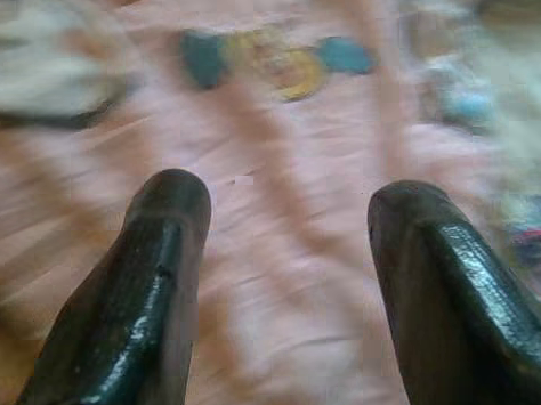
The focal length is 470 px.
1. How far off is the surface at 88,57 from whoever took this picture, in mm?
The camera is 257mm from the surface at 88,57.
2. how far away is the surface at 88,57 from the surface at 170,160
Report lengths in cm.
7.6cm
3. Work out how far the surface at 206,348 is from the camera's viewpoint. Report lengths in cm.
Looks like 22.9cm.
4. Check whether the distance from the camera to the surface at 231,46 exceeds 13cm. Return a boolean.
true
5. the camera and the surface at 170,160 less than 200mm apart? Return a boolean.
false
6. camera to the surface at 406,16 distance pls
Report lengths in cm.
The depth is 38.0cm.
